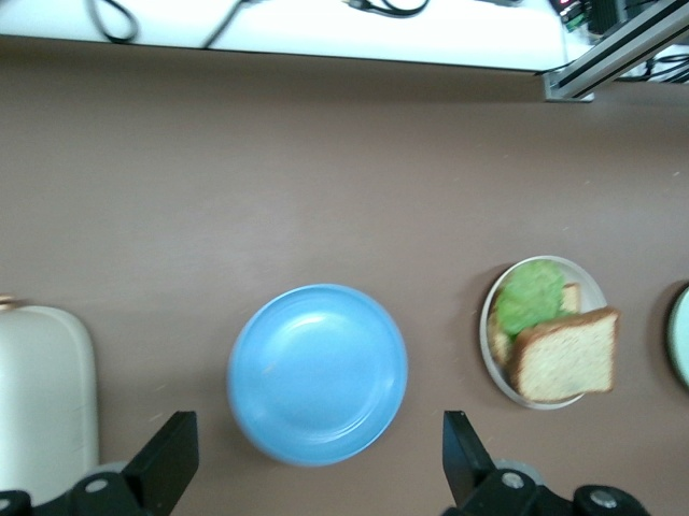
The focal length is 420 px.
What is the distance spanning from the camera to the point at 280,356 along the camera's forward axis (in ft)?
1.542

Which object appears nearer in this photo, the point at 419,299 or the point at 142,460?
the point at 142,460

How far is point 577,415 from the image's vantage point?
57.1 centimetres

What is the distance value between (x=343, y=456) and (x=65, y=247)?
0.374 meters

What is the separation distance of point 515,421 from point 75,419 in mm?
503

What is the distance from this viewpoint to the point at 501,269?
56.0 centimetres

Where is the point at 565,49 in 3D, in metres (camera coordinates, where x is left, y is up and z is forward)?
(-0.312, 0.306, 0.592)

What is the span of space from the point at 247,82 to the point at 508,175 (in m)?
0.363

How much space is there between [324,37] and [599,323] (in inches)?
19.34

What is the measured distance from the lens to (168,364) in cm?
44.8

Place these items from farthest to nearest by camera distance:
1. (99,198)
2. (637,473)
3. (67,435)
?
(637,473), (99,198), (67,435)

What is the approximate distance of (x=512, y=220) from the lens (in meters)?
0.570

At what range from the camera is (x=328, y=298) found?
1.585 feet

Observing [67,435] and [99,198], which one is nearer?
[67,435]

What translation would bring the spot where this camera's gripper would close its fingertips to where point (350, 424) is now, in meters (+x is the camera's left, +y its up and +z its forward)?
(-0.013, -0.124, 0.317)

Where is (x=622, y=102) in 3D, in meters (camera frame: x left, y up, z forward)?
(-0.420, 0.246, 0.632)

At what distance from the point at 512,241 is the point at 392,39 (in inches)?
12.23

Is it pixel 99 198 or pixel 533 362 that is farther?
pixel 533 362

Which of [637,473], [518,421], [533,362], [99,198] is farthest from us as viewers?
[637,473]

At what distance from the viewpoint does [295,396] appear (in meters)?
0.470

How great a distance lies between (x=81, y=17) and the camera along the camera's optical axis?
45.0 cm

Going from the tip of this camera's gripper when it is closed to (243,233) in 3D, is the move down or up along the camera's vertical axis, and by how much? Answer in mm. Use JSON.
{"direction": "up", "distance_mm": 96}

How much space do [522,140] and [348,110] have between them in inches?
9.96

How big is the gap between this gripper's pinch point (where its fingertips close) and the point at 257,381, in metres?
0.315

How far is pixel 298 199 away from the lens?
0.498 meters

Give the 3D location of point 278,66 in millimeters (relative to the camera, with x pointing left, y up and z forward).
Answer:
(85, 240, 505)

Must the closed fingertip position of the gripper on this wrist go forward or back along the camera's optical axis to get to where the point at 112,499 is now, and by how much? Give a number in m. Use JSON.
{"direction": "back", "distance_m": 0.066}
